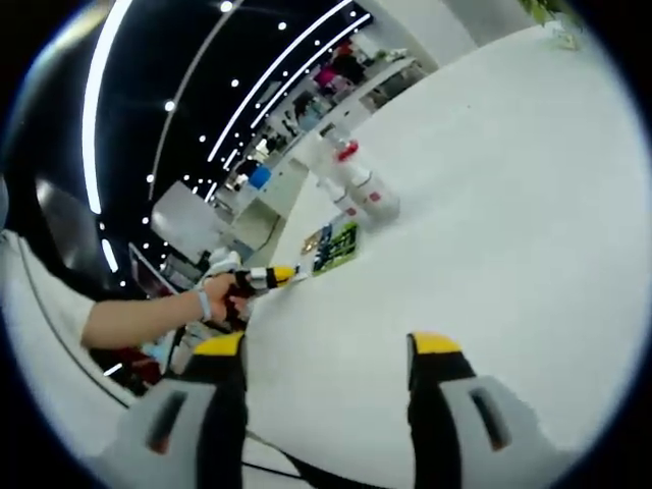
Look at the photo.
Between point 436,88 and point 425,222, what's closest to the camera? point 425,222
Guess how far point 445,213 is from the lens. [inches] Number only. 10.0
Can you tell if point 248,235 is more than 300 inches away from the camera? no
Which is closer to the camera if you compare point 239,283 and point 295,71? point 239,283
